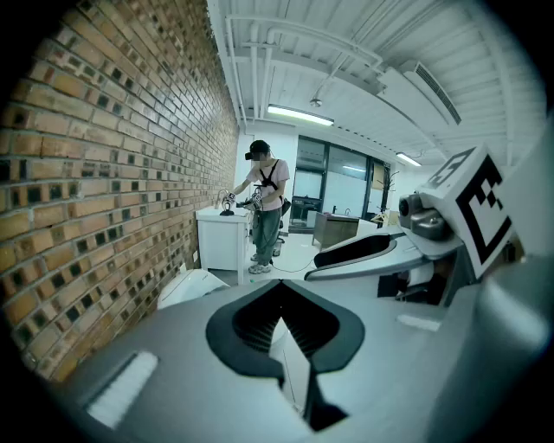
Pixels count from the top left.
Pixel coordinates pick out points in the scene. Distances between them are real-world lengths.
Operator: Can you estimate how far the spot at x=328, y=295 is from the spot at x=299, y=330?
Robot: Going straight from the spot at x=299, y=330 to the spot at x=328, y=295 covers 4 cm.
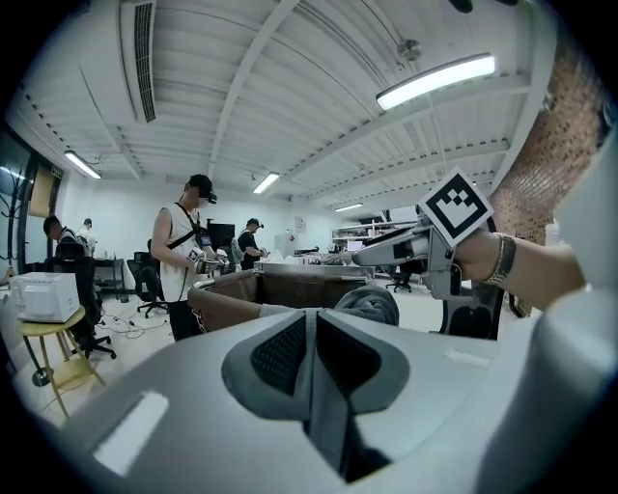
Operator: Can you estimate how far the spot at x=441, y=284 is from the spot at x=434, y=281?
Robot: Going straight from the spot at x=434, y=281 to the spot at x=441, y=284 covers 1 cm.
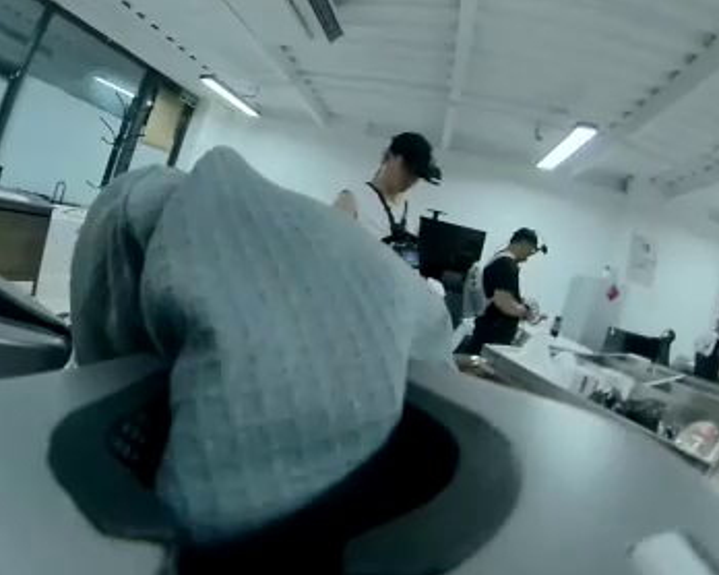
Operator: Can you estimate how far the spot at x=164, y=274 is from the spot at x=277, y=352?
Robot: Going straight from the spot at x=277, y=352 to the spot at x=164, y=274 covers 3 cm.
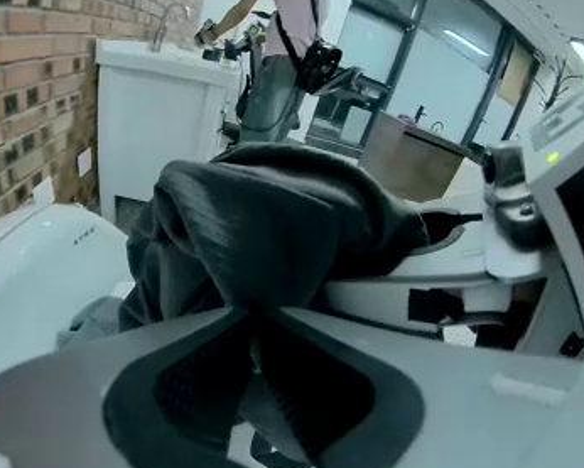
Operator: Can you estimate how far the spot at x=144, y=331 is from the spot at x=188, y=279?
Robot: Going straight from the spot at x=188, y=279 to the spot at x=144, y=331 covers 5 cm.
